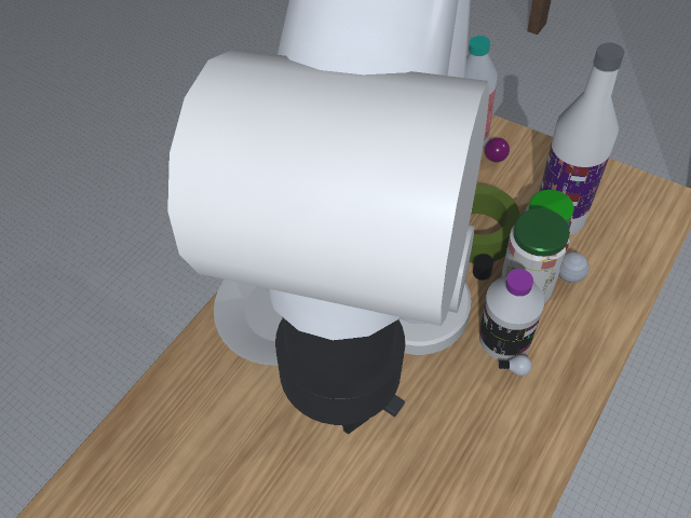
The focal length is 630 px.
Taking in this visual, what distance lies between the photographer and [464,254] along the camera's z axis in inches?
28.68

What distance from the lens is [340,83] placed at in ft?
0.85

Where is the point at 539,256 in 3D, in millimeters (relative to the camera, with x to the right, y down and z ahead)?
(239, -3, 781)

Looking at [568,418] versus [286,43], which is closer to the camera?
[286,43]

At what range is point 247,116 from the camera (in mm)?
255

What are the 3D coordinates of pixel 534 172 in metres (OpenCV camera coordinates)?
(0.304, -0.139, 1.019)

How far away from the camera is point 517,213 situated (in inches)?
36.05

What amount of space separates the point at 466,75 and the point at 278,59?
719 millimetres

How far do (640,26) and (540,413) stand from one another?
2107mm

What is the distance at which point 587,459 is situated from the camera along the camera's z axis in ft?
4.97

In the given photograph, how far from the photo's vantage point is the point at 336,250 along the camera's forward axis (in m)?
0.25

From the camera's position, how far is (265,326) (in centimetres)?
89.6

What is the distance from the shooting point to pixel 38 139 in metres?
2.32

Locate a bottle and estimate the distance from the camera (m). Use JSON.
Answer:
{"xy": [585, 137], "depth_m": 0.787}

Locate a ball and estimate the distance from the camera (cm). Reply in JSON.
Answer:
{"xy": [573, 268], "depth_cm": 86.7}

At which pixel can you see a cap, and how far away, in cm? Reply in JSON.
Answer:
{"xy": [483, 267], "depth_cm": 89.2}

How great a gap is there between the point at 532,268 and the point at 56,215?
1.78 m

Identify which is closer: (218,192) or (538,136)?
(218,192)

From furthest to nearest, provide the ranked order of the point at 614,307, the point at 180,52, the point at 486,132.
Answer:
the point at 180,52, the point at 486,132, the point at 614,307

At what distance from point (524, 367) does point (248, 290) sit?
0.40m
